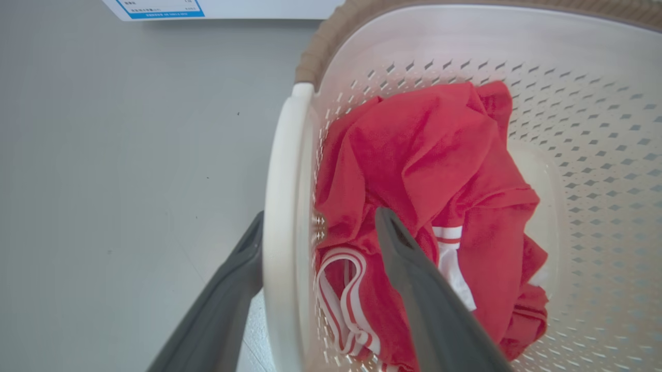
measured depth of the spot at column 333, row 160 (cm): 16.4
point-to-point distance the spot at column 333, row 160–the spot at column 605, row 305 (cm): 26.3
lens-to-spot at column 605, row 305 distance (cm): 20.1
